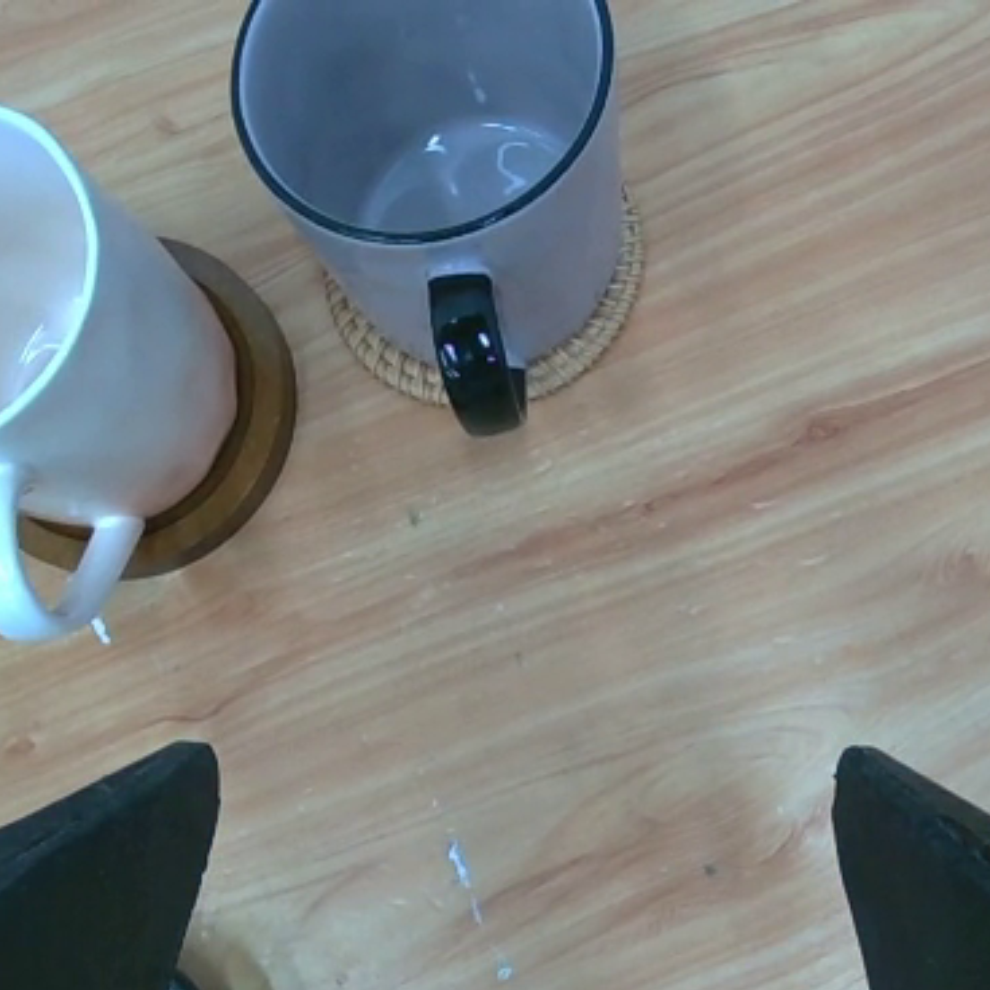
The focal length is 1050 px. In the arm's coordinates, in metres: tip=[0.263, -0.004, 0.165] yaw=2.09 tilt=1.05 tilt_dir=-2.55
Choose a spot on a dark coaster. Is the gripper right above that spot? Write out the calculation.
Dark coaster: pixel (186, 531)
Spot straight below the gripper: (608, 804)
Gap right in the picture ~ -0.127 m
Gap up in the picture ~ 0.081 m
Picture right, in the arm's axes = (cos(yaw), sin(yaw)) = (cos(2.09), sin(2.09)) = (-0.496, 0.868)
Picture up, in the arm's axes = (-sin(yaw), cos(yaw)) = (-0.868, -0.496)
Move = gap right * picture right + gap up * picture up = -0.127 * (-0.496, 0.868) + 0.081 * (-0.868, -0.496) = (-0.007, -0.150) m
Target = tip + move = (0.263, -0.004) + (-0.007, -0.150) = (0.256, -0.154) m
Length of the move = sqrt((-0.007)**2 + (-0.150)**2) = 0.150 m
Lined up (within 0.02 m)? 0.150 >= 0.02, so no
